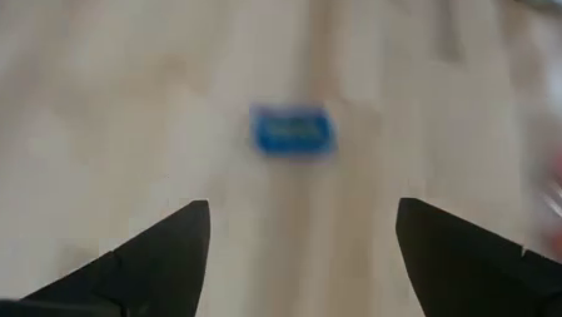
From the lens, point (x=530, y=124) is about 39.0 centimeters away.
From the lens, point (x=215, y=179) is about 31.2 centimeters away.
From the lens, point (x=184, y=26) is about 39.4 centimeters away.
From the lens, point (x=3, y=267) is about 25.8 centimeters away.
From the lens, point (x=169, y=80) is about 35.6 centimeters away.
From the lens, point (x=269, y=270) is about 28.3 centimeters away.
